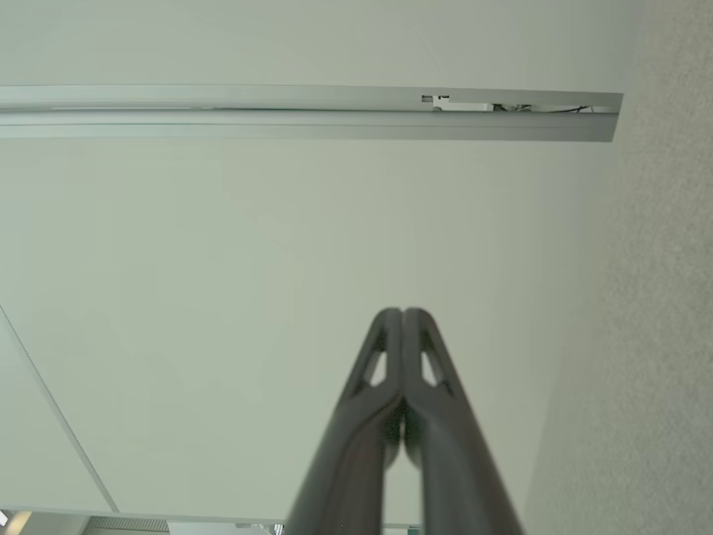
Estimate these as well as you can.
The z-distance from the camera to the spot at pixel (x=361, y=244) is 76.6 cm.
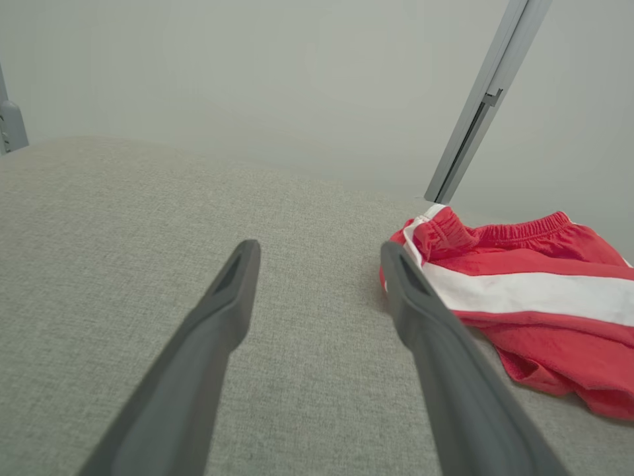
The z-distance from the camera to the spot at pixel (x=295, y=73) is 62.9 cm.
